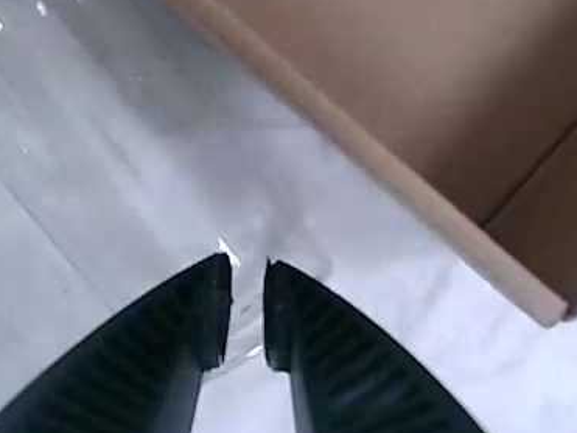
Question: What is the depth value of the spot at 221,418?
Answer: 0.178 metres

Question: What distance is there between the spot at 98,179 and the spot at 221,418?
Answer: 0.067 metres

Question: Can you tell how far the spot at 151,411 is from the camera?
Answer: 0.097 metres

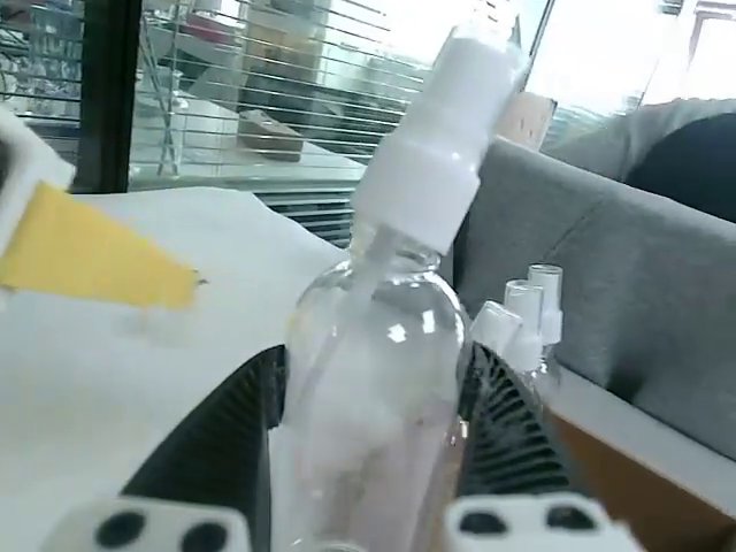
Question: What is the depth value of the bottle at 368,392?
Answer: 0.114 metres

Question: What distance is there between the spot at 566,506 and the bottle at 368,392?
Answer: 0.049 metres

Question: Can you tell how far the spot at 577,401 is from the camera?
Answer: 0.445 metres

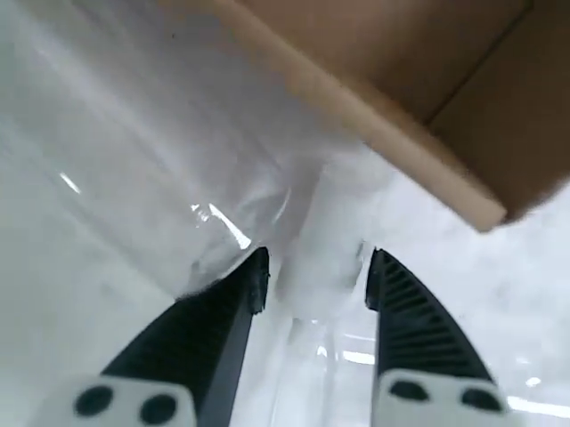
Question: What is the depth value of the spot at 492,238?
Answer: 0.132 metres

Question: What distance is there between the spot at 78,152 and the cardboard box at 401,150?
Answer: 0.103 metres

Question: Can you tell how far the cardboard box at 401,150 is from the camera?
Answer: 0.069 metres

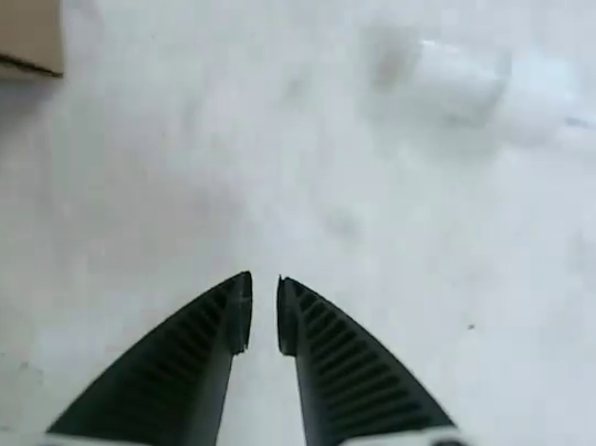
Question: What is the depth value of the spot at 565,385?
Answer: 0.165 metres

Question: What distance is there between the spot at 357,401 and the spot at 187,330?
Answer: 0.042 metres

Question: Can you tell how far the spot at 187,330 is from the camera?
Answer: 0.112 metres

